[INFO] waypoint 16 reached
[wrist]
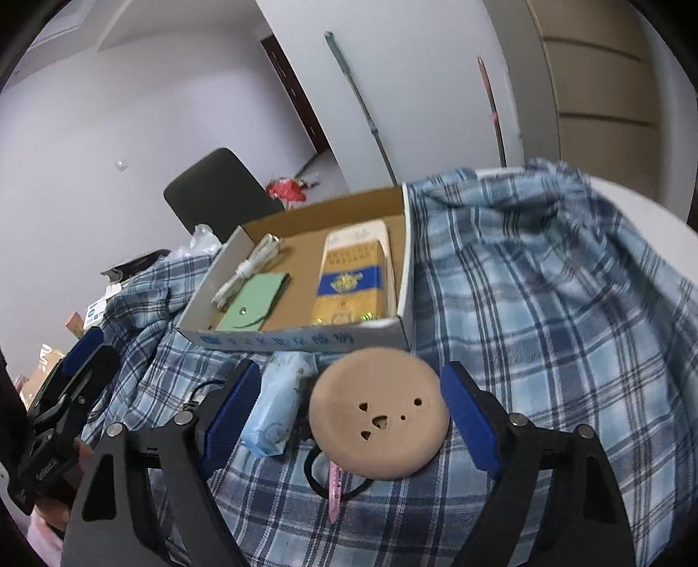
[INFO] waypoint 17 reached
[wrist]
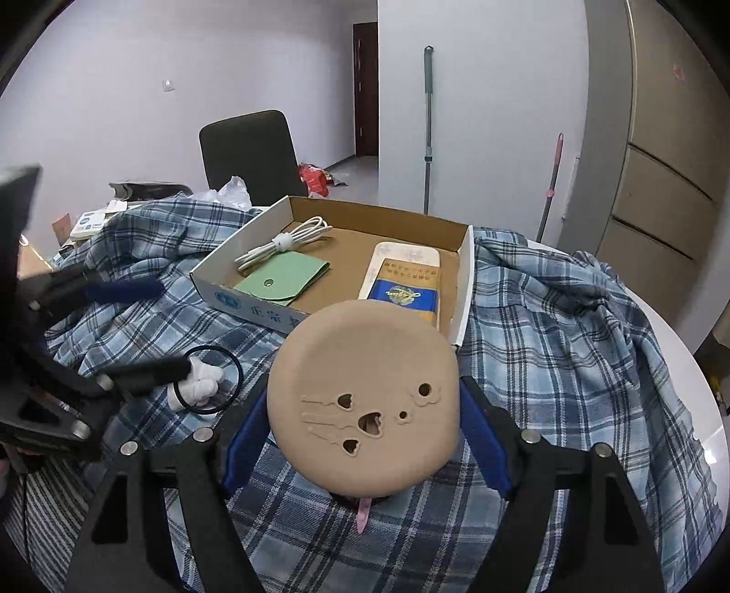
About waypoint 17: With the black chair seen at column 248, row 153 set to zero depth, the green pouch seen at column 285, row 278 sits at -59.9 centimetres.
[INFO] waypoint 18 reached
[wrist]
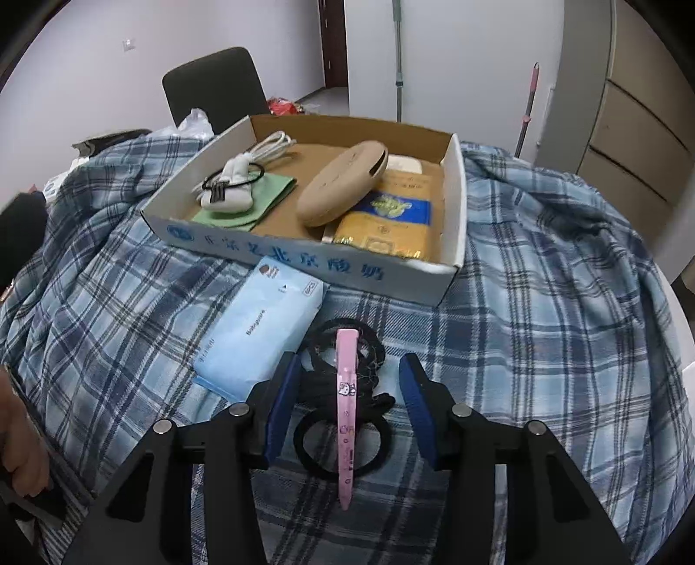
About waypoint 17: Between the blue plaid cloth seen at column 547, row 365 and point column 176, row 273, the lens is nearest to the blue plaid cloth seen at column 547, row 365.
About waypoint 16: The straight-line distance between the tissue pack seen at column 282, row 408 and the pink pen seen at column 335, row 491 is 6.4 centimetres.
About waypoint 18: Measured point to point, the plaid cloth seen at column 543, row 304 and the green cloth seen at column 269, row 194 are 23.1 centimetres apart.
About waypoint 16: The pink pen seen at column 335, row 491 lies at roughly 11.5 centimetres from the camera.
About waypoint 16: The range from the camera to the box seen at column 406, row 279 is 17.8 centimetres.
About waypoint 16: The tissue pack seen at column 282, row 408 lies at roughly 15.7 centimetres from the camera.
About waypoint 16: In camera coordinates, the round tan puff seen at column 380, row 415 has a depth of 13.4 centimetres.
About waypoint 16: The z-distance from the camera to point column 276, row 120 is 284.6 centimetres.
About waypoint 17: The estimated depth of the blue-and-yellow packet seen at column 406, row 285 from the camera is 22.6 centimetres.
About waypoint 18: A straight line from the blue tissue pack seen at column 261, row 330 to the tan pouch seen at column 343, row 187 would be 9.4 centimetres long.
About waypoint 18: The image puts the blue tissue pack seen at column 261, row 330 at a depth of 12.0 centimetres.
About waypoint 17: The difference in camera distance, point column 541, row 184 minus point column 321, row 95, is -152.1 centimetres.
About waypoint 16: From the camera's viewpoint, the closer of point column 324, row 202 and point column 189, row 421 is point column 189, row 421.
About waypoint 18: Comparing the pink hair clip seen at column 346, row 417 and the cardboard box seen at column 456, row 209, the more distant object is the cardboard box.
